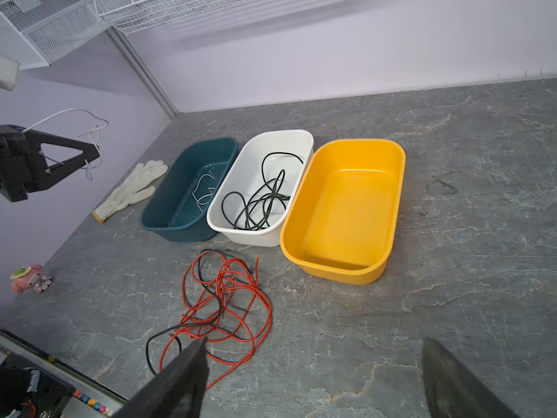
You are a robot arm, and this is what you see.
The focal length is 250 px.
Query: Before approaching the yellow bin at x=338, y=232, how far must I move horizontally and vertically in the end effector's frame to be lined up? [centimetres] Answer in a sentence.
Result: Shift 4.6 cm to the right and 13.2 cm down.
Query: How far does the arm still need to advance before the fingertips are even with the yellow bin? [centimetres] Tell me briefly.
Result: Approximately 30.2 cm.
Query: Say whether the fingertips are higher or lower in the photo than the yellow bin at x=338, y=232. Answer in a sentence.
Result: The fingertips are lower in the photo.
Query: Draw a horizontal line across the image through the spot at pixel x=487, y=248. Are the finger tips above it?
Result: No.
